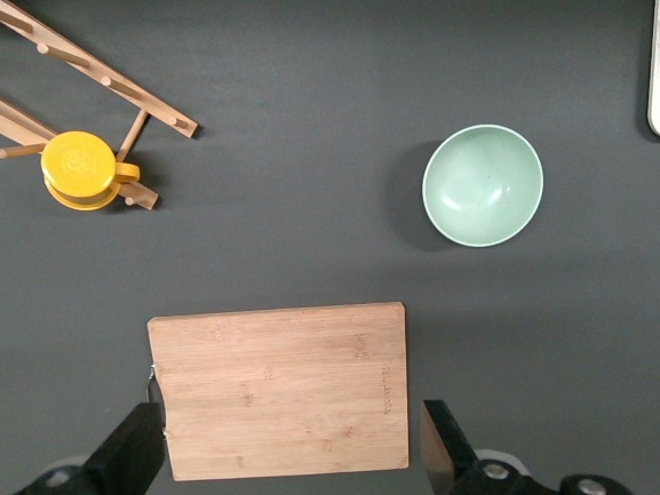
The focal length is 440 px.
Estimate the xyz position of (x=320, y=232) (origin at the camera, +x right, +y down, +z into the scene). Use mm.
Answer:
(-12, -18, 557)

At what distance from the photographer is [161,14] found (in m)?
0.510

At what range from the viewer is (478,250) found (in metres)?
0.564

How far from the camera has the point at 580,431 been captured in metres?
0.612

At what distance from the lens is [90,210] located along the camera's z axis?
21.57 inches

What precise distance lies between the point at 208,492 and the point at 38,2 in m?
0.662

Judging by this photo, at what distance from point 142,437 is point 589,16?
616 mm

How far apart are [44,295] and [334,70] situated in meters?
0.467

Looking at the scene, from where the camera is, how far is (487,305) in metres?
0.577

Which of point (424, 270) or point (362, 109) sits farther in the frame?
point (424, 270)

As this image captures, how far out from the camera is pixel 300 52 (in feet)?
1.704

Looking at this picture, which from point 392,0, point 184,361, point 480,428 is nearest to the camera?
point 392,0

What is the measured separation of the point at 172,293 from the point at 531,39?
0.532m

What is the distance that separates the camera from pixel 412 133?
0.537 meters

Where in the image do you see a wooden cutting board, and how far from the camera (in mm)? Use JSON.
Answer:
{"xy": [280, 389], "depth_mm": 579}

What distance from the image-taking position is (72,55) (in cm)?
46.2

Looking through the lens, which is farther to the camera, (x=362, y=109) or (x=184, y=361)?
(x=184, y=361)

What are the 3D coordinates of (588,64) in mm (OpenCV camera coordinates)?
(302, -214, 527)
